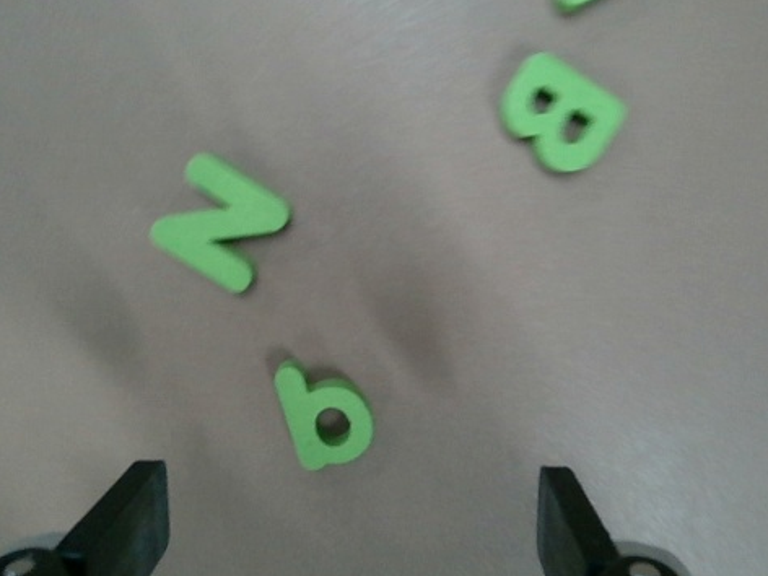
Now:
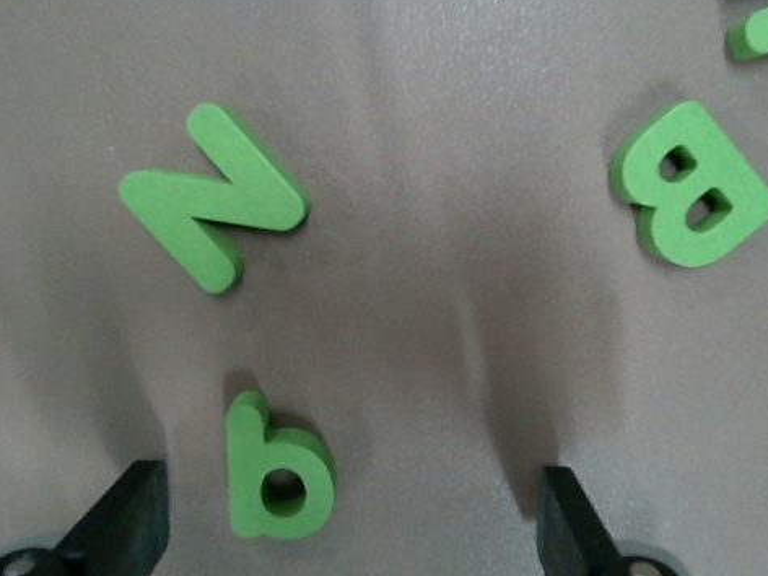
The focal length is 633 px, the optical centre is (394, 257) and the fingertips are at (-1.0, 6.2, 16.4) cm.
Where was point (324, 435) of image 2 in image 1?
[352, 377]
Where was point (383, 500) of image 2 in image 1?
[411, 415]
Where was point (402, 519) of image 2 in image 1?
[431, 426]
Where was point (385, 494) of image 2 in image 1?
[411, 411]
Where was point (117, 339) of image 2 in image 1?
[178, 349]
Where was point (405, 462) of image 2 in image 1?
[419, 380]
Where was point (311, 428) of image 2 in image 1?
[341, 375]
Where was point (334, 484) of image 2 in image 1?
[369, 411]
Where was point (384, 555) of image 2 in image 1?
[424, 457]
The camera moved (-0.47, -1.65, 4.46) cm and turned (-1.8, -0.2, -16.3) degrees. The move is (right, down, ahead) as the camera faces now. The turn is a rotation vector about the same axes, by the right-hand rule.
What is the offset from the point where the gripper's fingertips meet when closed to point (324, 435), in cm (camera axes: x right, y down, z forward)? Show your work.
Match in image 1: (352, 377)
Lens distortion: small
Corrected for the turn = (352, 377) rotated by (1.8, 0.2, 16.3) degrees = (325, 341)
Parallax in y = 341 − 435 = -94 px
Pixels from centre = 341 − 257 = 84 px
Depth = (focal length × move down − pixels from centre × move ahead) / parallax = (633 × (-1.65) − 84 × 4.46) / (-94) = (-1044.45 − 374.64) / (-94) = -1419.09 / (-94) = 15.1 cm
Right of the camera = (x − centre x) × depth / focal length = (324 − 394) × 15.1 / 633 = -1.7 cm
Down from the camera = (y − centre y) × depth / focal length = (435 − 257) × 15.1 / 633 = 4.2 cm
From the fingertips = (right, down, depth) − fingertips = (-1.7, 4.2, 15.1) − (-1.0, 6.2, 16.4) = (-0.7, -2.0, -1.3) cm
Between the fingers? no
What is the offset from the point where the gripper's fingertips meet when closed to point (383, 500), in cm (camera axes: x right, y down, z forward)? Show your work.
Match in image 1: (411, 415)
Lens distortion: small
Corrected for the turn = (411, 415) rotated by (1.8, 0.2, 16.3) degrees = (371, 393)
Parallax in y = 393 − 500 = -107 px
Pixels from centre = 393 − 257 = 136 px
Depth = (focal length × move down − pixels from centre × move ahead) / parallax = (633 × (-1.65) − 136 × 4.46) / (-107) = (-1044.45 − 606.56) / (-107) = -1651.01 / (-107) = 15.4 cm
Right of the camera = (x − centre x) × depth / focal length = (383 − 394) × 15.4 / 633 = -0.3 cm
Down from the camera = (y − centre y) × depth / focal length = (500 − 257) × 15.4 / 633 = 5.9 cm
From the fingertips = (right, down, depth) − fingertips = (-0.3, 5.9, 15.4) − (-1.0, 6.2, 16.4) = (0.7, -0.3, -1.0) cm
Between the fingers? yes
